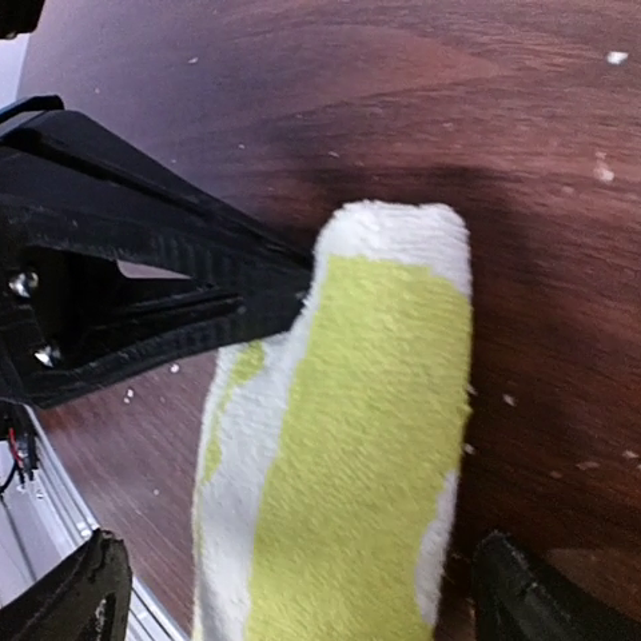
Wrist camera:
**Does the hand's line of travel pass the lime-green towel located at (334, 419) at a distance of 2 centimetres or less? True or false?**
False

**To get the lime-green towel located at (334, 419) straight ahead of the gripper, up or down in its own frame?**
Up

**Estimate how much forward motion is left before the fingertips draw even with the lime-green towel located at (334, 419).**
0.6 centimetres

